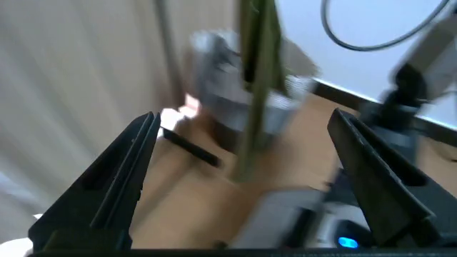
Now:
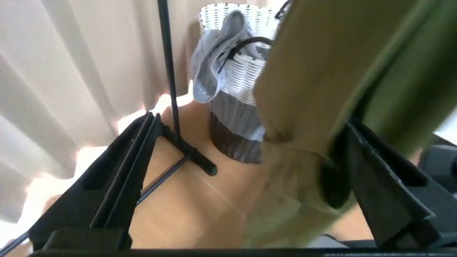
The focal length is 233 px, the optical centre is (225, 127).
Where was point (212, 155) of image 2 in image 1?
[215, 151]
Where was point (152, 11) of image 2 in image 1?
[156, 43]
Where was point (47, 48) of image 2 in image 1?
[88, 78]
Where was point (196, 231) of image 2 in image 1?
[209, 210]
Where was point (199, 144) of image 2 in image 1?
[203, 144]
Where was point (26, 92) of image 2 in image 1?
[73, 112]
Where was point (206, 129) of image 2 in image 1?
[207, 132]
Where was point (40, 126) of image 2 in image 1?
[82, 138]
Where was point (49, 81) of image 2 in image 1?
[88, 102]
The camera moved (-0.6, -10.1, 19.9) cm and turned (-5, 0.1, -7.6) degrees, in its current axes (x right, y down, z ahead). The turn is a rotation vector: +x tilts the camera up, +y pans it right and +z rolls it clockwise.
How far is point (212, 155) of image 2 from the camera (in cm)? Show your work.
In image 1: (215, 151)
Lens distortion: small
Corrected for the turn = (215, 151) rotated by (5, -0.1, 7.6) degrees = (213, 129)
Shift in y = 129 - 155 = -26 px
Pixels from centre = 129 - 127 = 2 px
Depth = (focal length * move down - pixels from centre * move ahead) / shift = (233 * (-10.1) - 2 * 19.9) / (-26) = (-2353.3 - 39.8) / (-26) = -2393.1 / (-26) = 92.0 cm
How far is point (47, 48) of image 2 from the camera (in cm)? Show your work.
In image 1: (88, 78)
Lens distortion: small
Corrected for the turn = (88, 78) rotated by (5, -0.1, 7.6) degrees = (93, 38)
Shift in x = 93 - 47 = 46 px
Pixels from centre = 93 - 225 = -132 px
Depth = (focal length * move right - pixels from centre * move ahead) / shift = (233 * (-0.6) - (-132) * 19.9) / 46 = (-139.8 - (-2626.8)) / 46 = 2487 / 46 = 54.1 cm
